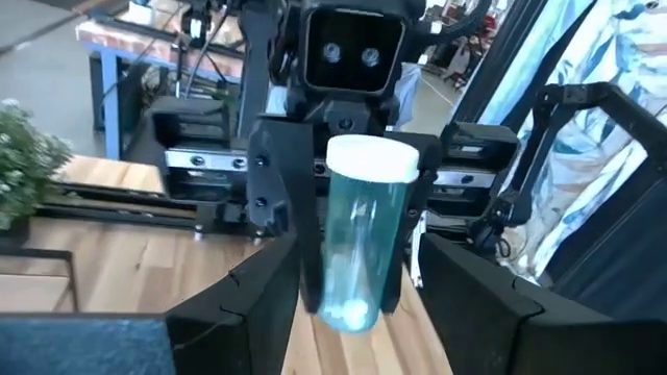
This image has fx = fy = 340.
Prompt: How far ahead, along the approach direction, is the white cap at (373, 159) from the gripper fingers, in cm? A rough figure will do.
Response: 2 centimetres

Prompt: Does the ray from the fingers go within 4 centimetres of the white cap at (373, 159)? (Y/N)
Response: Y

